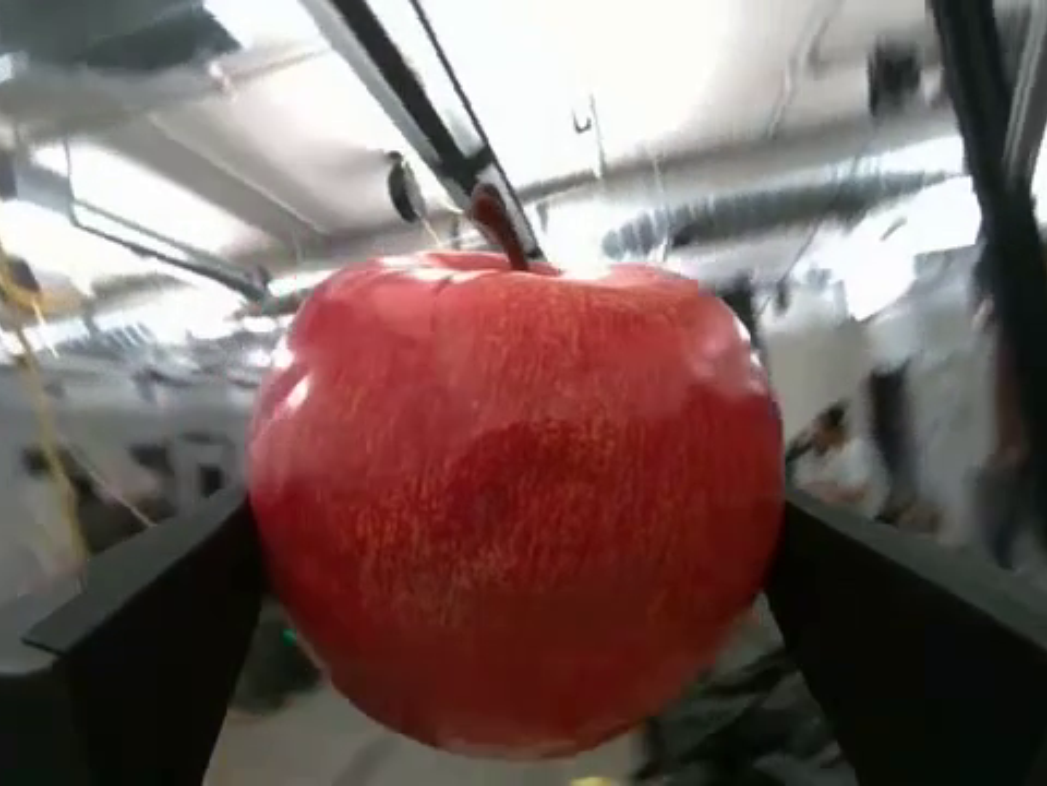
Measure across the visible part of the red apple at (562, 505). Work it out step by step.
Physical size ≈ 6.8 cm
Edges: (251, 505), (779, 505)
Size in the image = 779 − 251 = 528 px
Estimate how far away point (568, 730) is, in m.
0.087
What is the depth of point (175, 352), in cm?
481.8
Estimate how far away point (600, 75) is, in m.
3.143
